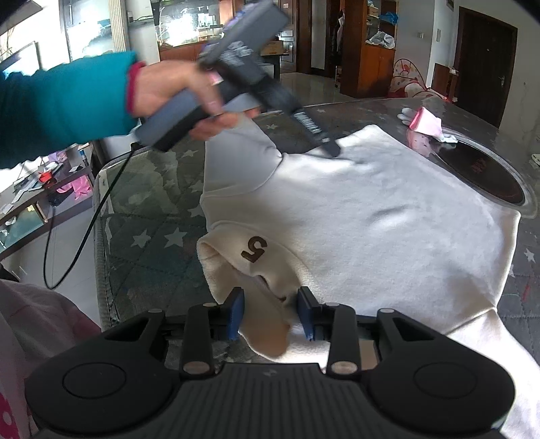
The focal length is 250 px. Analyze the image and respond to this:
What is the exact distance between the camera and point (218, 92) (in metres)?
0.202

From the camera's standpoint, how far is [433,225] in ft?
0.716

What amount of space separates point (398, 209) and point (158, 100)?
0.264m

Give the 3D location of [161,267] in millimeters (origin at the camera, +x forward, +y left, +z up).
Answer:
(196, 91, -28)

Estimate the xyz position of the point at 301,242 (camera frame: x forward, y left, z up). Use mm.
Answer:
(202, -26, -7)

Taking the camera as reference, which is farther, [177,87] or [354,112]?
[354,112]

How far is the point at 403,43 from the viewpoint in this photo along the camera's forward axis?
2.466 meters

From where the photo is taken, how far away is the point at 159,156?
0.338 metres

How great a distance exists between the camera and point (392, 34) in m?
2.483

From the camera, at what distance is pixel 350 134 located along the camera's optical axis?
35.0cm

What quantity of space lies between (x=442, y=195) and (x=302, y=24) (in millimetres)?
5031

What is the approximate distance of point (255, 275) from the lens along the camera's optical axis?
0.170m

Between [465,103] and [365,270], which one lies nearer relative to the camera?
[365,270]

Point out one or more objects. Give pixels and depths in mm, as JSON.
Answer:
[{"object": "white fleece sweatshirt", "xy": [371, 216], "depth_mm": 226}]

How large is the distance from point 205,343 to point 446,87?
4.303 m

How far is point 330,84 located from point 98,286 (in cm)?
430.0

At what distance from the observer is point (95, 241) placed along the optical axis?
0.717 ft

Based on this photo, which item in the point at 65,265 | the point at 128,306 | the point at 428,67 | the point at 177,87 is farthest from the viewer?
the point at 428,67
